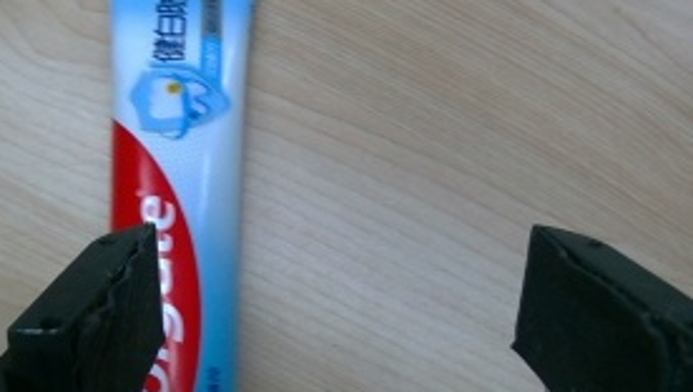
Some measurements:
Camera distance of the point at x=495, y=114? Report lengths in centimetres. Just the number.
22.0
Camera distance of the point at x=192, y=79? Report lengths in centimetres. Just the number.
17.9
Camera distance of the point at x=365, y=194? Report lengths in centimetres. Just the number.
20.2
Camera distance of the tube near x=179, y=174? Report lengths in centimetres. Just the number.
16.4
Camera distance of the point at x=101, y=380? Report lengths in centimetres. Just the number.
6.8
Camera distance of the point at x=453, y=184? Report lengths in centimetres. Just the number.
20.9
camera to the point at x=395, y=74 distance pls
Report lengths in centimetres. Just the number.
21.8
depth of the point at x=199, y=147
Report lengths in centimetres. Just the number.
17.0
